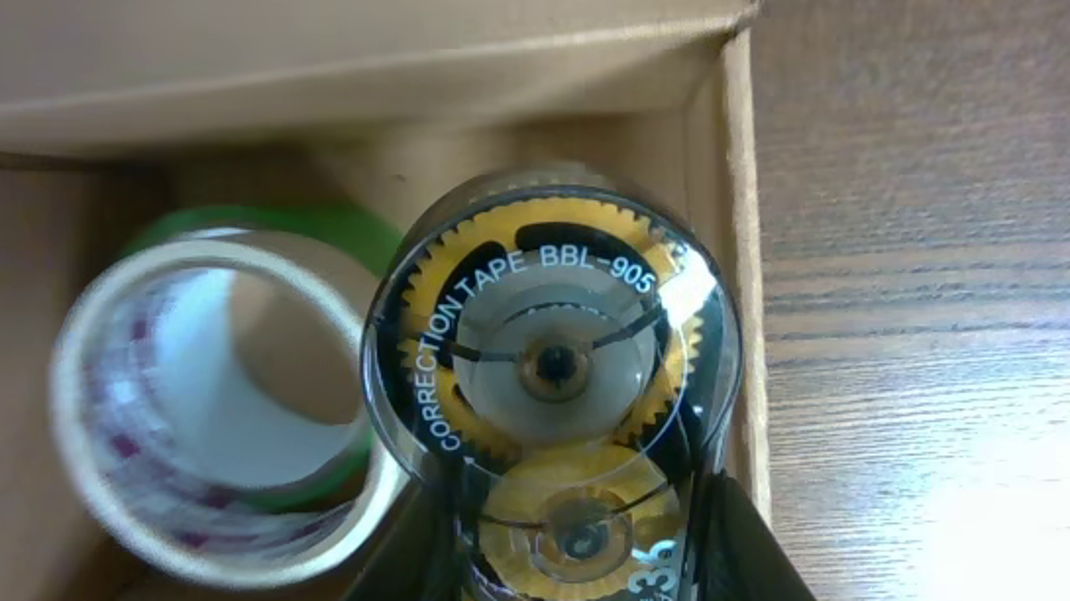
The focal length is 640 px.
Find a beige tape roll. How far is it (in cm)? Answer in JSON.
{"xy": [177, 442], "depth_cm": 18.9}
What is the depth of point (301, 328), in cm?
22.8
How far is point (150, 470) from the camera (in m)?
0.17
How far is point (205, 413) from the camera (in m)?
0.21
